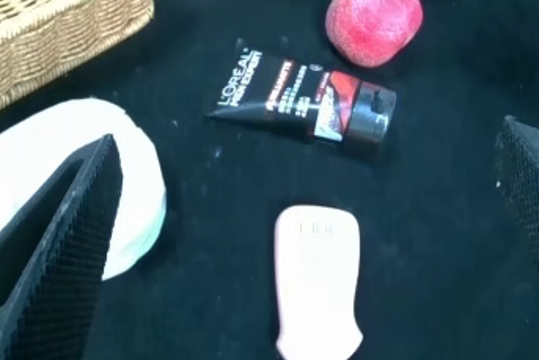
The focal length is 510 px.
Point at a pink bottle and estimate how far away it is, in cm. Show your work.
Position in the image: (315, 293)
Edges: (278, 307), (355, 305)
Apparent span = √((355 - 278)² + (307 - 305)²) = 77 px
Actual span ≈ 4.7 cm
Distance = focal length × actual span / apparent span = 510 × 4.7 / 77 = 31.1 cm
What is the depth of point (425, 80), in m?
0.432
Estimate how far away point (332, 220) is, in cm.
32.0
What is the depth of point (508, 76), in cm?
46.1
